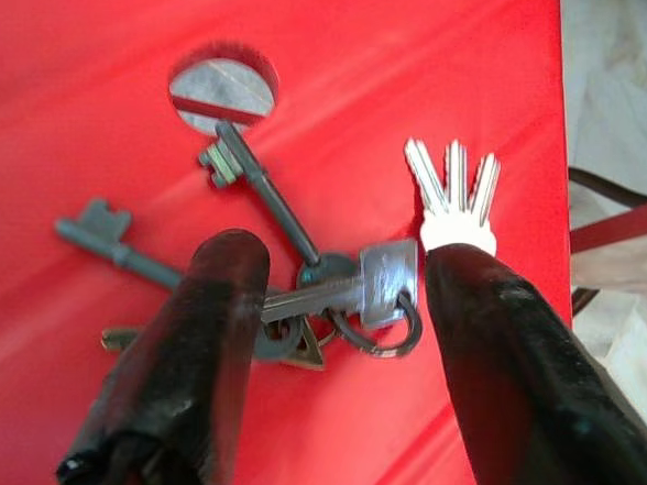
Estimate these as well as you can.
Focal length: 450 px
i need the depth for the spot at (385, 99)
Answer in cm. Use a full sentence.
The depth of the spot at (385, 99) is 14.8 cm.
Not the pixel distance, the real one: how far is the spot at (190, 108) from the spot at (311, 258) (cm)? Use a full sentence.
The distance from the spot at (190, 108) to the spot at (311, 258) is 5.6 cm.
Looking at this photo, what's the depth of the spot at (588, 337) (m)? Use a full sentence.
The spot at (588, 337) lies at roughly 0.736 m from the camera.
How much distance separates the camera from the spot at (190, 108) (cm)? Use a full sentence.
The camera sees the spot at (190, 108) at a depth of 12.6 cm.
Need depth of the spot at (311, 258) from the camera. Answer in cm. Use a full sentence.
The camera is separated from the spot at (311, 258) by 12.5 cm.
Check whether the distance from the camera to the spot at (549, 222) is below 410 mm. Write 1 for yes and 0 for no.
1
